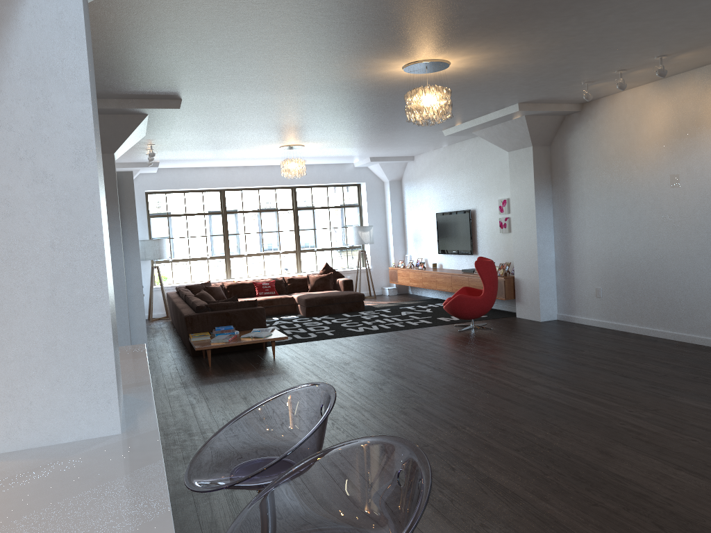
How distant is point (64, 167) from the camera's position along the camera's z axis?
6.72 feet

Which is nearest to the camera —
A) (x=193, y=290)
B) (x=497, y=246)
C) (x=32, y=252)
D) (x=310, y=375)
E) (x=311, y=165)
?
(x=32, y=252)

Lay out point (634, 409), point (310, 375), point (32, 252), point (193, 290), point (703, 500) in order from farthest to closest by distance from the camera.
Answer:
point (193, 290), point (310, 375), point (634, 409), point (703, 500), point (32, 252)

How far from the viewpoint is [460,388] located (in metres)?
5.63

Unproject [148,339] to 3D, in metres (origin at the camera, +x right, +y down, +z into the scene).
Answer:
(-3.27, 1.15, 9.75)

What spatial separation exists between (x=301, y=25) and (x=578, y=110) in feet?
16.8

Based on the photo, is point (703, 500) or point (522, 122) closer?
point (703, 500)

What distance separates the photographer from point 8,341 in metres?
2.01

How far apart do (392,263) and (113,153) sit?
792 cm

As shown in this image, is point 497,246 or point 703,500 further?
point 497,246

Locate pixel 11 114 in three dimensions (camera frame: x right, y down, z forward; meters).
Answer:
(-1.11, -0.49, 1.99)

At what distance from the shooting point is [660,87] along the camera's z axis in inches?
277

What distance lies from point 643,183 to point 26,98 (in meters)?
7.02

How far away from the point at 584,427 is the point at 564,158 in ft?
17.1

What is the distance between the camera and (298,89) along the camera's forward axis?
250 inches

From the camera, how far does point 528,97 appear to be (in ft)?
24.7

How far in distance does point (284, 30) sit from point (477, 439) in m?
3.23

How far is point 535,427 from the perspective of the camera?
176 inches

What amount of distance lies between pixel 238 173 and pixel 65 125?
36.1 ft

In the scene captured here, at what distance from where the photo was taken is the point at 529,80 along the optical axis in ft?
21.7

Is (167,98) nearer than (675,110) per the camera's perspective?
Yes

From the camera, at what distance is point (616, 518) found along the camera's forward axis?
3.06m

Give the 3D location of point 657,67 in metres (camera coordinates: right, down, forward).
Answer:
(2.93, -1.93, 5.97)
